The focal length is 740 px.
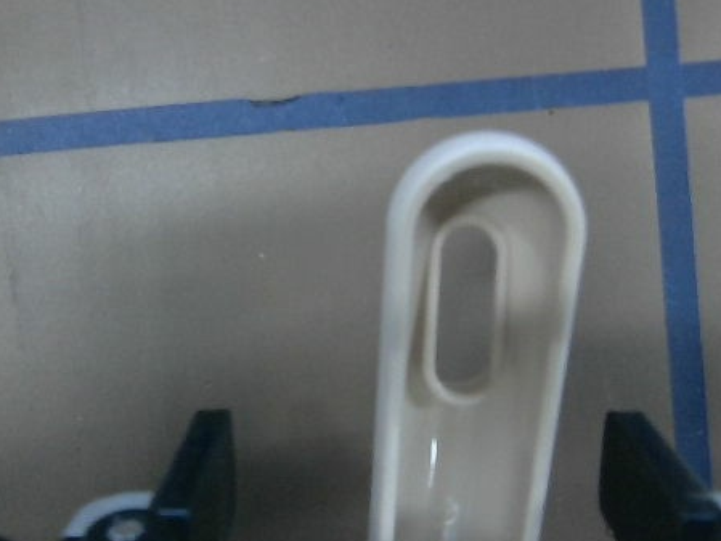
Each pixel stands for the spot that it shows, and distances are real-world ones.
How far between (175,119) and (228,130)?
15 millimetres

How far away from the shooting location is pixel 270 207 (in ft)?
0.680

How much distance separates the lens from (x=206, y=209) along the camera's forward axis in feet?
0.680

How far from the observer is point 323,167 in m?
0.207

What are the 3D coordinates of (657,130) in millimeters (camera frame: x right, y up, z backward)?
(83, 39, -208)

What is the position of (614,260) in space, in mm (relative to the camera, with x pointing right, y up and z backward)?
(71, 3, -209)

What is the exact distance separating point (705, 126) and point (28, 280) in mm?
195

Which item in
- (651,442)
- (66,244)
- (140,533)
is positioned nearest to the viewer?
(140,533)

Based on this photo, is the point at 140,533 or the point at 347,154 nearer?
the point at 140,533

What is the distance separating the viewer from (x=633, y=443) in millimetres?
130

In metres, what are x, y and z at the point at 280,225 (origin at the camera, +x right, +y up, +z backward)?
(-0.022, 0.013, -0.207)

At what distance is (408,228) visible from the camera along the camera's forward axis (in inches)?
7.77

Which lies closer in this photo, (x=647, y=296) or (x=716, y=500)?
(x=716, y=500)

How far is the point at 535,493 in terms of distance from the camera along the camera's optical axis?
0.682 feet

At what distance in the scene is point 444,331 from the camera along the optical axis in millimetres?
208

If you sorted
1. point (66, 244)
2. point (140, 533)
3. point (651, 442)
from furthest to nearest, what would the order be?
point (66, 244) > point (651, 442) > point (140, 533)

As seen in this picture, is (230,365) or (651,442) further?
(230,365)

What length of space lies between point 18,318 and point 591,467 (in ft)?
0.544

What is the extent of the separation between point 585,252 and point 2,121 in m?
0.167

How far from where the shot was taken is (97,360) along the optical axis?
20.7 centimetres

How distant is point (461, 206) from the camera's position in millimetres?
200

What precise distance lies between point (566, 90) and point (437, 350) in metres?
0.081

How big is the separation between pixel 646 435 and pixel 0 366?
0.169 metres
